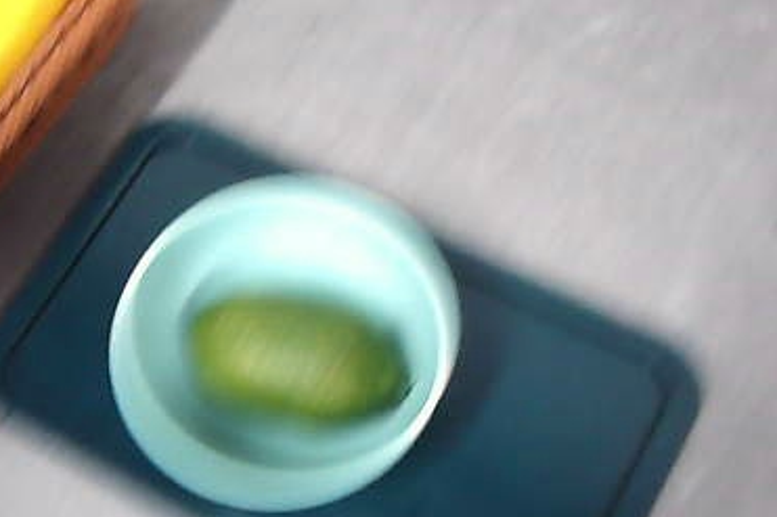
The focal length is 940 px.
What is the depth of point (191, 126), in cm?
42.7
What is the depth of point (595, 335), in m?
0.383
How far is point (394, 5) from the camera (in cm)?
44.2
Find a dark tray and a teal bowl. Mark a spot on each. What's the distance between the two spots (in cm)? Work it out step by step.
Dark tray: at (518, 503), depth ≈ 36.6 cm
Teal bowl: at (313, 237), depth ≈ 35.8 cm
Gap in the image plane ≈ 13.0 cm
Depth gap = 36.6 − 35.8 = 0.8 cm
Total distance = √(gap in the image plane² + depth gap²) = √(13.0² + 0.8²) = 13.0 cm
